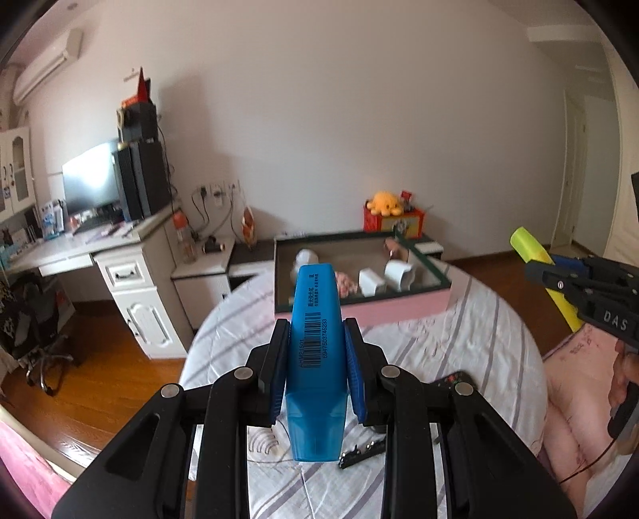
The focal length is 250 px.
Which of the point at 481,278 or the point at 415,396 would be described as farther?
the point at 481,278

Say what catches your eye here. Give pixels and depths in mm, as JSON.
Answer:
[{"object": "flat blue plastic highlighter", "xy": [315, 359], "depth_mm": 93}, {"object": "black remote control", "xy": [451, 379], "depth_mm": 243}]

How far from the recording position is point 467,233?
1.703 metres

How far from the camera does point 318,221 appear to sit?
146.5 centimetres

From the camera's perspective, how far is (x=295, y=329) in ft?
0.348

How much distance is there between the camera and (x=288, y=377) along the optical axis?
0.089 meters

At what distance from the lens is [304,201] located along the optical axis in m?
1.395

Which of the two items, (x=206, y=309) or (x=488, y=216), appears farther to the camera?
(x=488, y=216)

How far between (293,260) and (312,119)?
1.028m

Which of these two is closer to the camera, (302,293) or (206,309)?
(302,293)

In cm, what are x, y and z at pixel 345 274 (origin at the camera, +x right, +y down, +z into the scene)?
(6.5, 2.3, 48.8)

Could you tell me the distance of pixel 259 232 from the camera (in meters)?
1.431

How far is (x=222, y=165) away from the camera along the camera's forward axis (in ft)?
4.004

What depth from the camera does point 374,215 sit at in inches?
51.14

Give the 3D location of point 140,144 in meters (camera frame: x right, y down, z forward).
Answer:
(-0.781, -0.535, 0.817)

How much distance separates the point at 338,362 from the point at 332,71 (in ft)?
4.883

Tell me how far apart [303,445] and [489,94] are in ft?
7.393

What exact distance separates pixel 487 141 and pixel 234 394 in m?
2.131
